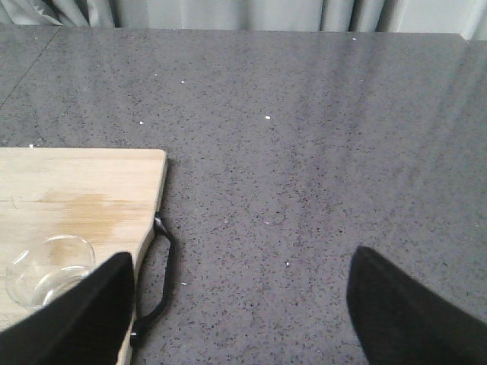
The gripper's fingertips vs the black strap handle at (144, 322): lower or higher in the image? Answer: higher
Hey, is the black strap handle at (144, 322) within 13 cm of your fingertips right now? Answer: no
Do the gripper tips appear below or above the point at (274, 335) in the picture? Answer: above
